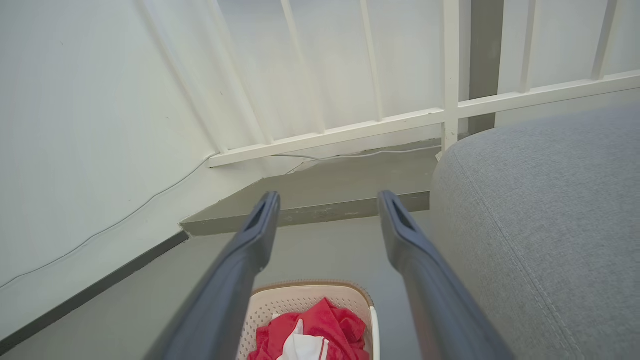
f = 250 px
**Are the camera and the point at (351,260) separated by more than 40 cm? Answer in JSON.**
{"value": true}

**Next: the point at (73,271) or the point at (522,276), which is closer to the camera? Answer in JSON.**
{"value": "point at (522,276)"}

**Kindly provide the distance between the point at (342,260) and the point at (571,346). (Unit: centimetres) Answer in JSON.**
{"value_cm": 53.9}

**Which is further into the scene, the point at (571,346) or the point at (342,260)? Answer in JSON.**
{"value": "point at (342,260)"}

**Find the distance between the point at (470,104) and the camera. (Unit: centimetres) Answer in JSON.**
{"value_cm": 70.5}

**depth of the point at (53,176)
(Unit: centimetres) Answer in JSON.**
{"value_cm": 68.7}

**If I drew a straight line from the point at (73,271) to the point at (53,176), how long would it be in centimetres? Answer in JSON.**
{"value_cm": 33.8}

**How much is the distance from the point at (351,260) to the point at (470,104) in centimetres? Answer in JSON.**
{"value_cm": 56.7}

